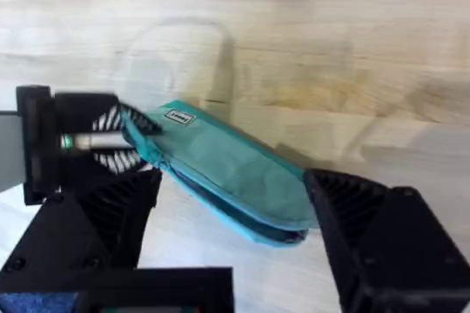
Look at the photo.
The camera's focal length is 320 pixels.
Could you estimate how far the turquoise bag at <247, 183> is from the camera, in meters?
0.302 meters.

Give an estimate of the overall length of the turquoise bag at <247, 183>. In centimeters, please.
20.9 centimeters.

